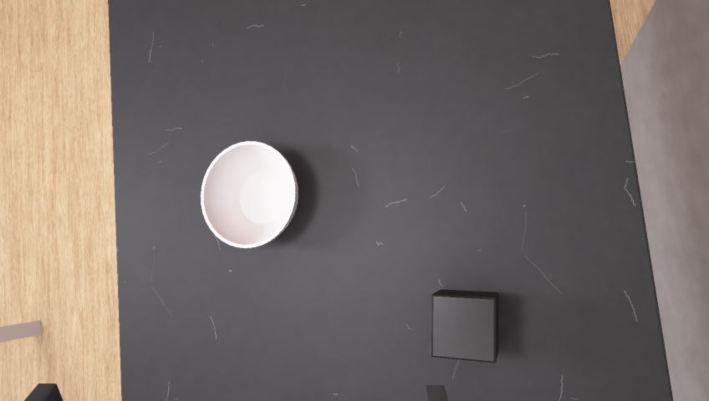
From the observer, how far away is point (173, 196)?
550 millimetres

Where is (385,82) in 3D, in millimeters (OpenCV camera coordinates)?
(30, -114, 483)

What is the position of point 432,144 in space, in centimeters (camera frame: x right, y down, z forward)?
(7.2, -5.1, 46.3)

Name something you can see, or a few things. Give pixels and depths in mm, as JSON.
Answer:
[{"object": "cube", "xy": [465, 325], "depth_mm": 393}, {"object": "bowl", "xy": [249, 195], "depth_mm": 516}]

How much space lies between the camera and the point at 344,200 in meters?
0.486

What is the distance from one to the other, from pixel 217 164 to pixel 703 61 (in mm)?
666

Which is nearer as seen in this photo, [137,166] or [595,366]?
[595,366]

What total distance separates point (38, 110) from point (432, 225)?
73.98 inches

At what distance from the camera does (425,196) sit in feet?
1.513

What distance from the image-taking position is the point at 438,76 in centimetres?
46.7

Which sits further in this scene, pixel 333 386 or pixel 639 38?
pixel 639 38

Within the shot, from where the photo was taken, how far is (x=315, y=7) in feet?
1.686

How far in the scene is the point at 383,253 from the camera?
0.470 meters

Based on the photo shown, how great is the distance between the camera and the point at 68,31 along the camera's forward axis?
5.972 ft

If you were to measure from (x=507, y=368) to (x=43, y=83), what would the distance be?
1988mm

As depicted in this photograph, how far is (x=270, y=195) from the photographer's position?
0.508 m

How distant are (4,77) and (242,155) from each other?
190.7 centimetres

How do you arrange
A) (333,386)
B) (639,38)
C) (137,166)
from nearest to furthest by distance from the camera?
(333,386) < (137,166) < (639,38)
